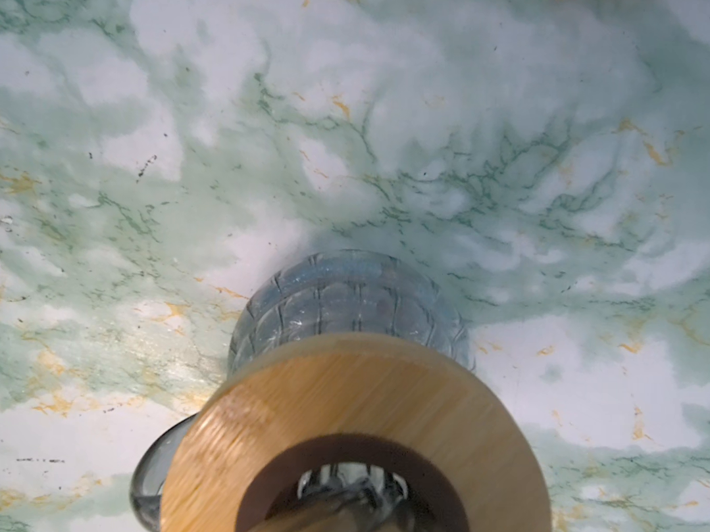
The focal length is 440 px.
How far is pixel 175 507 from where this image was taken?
0.106 meters

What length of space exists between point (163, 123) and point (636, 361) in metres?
0.238

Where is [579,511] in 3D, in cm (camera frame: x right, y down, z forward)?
(11.6, 12.0, 22.2)

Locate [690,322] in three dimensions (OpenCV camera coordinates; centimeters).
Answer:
(15.2, 2.5, 20.3)

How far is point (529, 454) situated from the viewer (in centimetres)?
10.1

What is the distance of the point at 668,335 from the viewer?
204 mm

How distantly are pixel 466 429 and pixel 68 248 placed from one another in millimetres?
200

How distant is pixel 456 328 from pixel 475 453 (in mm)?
100

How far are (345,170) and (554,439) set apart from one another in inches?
6.25

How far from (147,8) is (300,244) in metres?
0.111

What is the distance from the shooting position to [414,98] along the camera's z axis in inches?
7.53

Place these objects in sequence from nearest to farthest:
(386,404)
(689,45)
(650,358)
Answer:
(386,404) < (689,45) < (650,358)

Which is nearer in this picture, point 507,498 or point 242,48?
point 507,498

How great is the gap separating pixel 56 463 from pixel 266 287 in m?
0.159

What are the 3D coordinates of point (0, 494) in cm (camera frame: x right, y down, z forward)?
(-20.0, 12.2, 23.4)

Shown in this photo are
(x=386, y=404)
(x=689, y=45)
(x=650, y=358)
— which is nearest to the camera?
(x=386, y=404)

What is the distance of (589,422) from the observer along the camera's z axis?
0.213 meters

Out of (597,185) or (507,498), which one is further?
(597,185)

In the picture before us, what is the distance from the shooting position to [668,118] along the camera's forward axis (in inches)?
7.44

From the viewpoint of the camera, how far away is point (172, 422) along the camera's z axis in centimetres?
22.2

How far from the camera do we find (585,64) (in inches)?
7.36

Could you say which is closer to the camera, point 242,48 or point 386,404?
point 386,404

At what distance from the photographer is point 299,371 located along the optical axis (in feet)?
0.327
